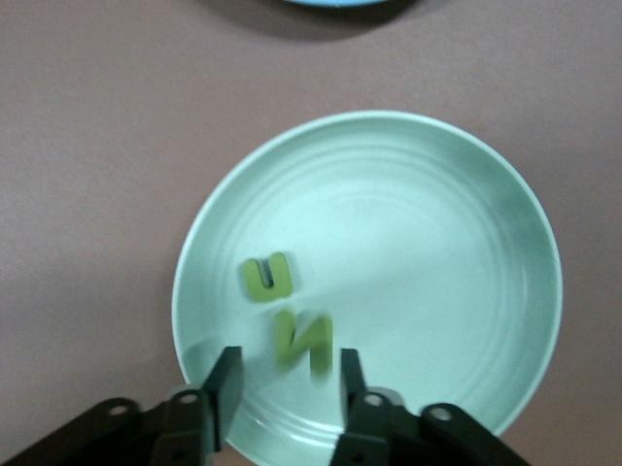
Estimate, in the real 3D scene, the distance from the surface at 114,316 to the surface at 348,211. Reply in plain English.
The distance from the surface at 114,316 to the surface at 348,211 is 14cm.
Estimate, in the real 3D scene, the distance from the surface at 189,381 to the surface at 253,20. Reply in plain English.
The distance from the surface at 189,381 to the surface at 253,20 is 18cm.
Estimate, in the real 3D scene, the distance from the surface at 480,296 to the surface at 61,41. Reply in plain English.
The distance from the surface at 480,296 to the surface at 61,41 is 25cm.
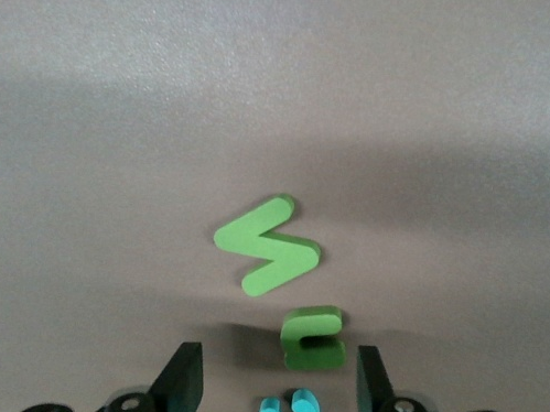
Estimate, in the real 3D scene, the distance from the surface at 136,127 to the surface at 489,143. Reply in plain English.
The distance from the surface at 136,127 to the surface at 489,143 is 13cm.
Estimate, in the real 3D scene, the distance from the surface at 357,58 to the surface at 251,261. Reply in plain English.
The distance from the surface at 357,58 to the surface at 251,261 is 8cm.
Estimate, in the real 3D scene, the distance from the surface at 244,305 to the surface at 485,89. Reply in plain English.
The distance from the surface at 244,305 to the surface at 485,89 is 12cm.
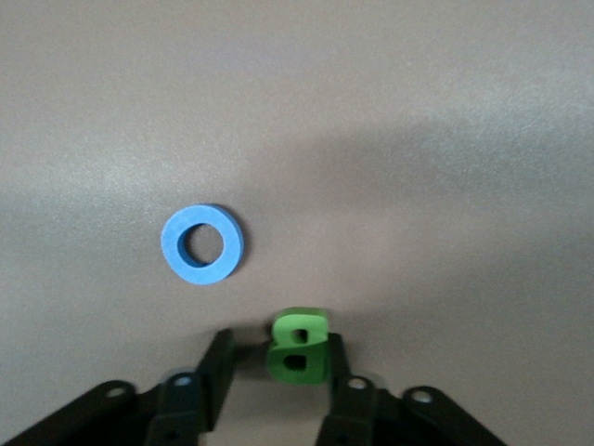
Estimate, in the real 3D scene, the distance from the surface at 579,426 to the surface at 224,324. Reply in plain English.
The distance from the surface at 579,426 to the surface at 224,324 is 16cm.
Estimate, in the real 3D scene, the distance from the surface at 5,284 to the surface at 467,139. Reply in plain English.
The distance from the surface at 5,284 to the surface at 467,139 is 21cm.
Estimate, in the real 3D scene, the distance from the surface at 516,425 to the surface at 300,48. Reply in plain English.
The distance from the surface at 516,425 to the surface at 300,48 is 18cm.
